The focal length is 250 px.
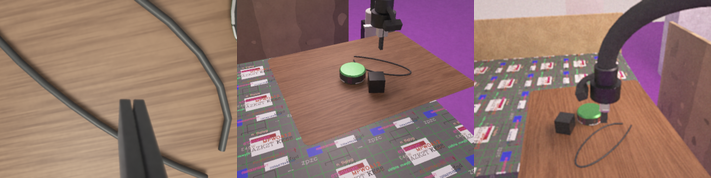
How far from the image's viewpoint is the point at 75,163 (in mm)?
191

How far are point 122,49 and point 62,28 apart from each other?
40mm

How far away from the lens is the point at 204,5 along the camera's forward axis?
0.155 meters

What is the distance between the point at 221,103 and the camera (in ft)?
0.575

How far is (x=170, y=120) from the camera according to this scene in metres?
0.182

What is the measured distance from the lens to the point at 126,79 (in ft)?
0.555

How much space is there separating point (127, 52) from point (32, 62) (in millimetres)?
62

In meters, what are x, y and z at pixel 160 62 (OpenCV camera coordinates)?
(0.027, -0.017, 0.166)

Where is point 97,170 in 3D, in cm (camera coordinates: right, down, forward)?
(-1.6, 6.2, 19.4)

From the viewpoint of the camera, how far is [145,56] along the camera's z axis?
0.164m

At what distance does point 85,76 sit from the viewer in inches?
6.57

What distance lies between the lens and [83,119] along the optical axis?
17.8 centimetres

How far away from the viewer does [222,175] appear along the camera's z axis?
0.201m

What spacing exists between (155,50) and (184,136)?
0.069 metres

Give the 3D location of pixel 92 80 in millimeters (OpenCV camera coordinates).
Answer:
(-18, -6, 168)

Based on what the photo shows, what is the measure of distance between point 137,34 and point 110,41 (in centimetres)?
1.8
